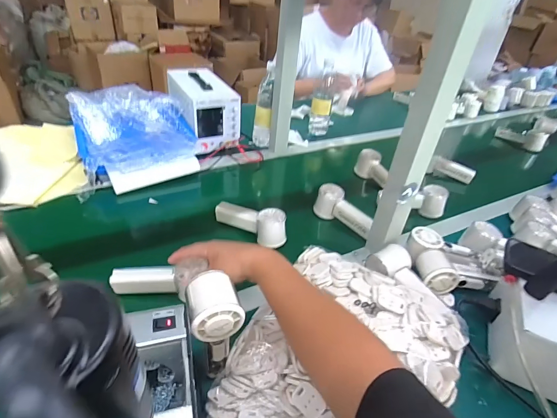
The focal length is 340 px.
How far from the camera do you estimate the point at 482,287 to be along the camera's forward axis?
58.3cm

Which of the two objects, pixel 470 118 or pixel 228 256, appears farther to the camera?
pixel 470 118

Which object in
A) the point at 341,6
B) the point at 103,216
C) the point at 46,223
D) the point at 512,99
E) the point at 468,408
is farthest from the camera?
the point at 512,99

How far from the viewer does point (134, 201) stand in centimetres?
75.1

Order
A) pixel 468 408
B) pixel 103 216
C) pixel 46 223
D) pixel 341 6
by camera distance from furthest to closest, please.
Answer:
pixel 341 6 > pixel 103 216 > pixel 46 223 > pixel 468 408

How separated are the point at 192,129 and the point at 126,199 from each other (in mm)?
239

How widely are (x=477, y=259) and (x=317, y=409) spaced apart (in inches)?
15.77

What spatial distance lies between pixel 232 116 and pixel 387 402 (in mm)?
733

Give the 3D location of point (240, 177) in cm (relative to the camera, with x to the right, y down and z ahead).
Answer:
(-11.3, -9.3, 100.2)

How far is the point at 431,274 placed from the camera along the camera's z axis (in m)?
0.556

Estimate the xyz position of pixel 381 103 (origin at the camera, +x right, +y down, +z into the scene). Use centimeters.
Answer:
(38.6, -39.7, 126.6)

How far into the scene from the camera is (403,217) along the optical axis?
582 mm

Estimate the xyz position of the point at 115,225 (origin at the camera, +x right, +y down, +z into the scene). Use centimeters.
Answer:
(-35.6, 3.6, 73.4)

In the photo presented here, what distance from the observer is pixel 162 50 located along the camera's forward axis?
2356 mm

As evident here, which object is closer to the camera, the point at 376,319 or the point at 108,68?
the point at 376,319

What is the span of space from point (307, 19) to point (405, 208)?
0.944 m

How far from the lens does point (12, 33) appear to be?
2.119 metres

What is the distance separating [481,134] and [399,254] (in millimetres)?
1126

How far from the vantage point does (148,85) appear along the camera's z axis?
7.866 ft

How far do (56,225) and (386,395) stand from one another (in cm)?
65.5

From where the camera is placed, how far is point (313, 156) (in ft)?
3.728

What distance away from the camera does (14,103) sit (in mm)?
2244

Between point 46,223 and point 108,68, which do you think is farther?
point 108,68
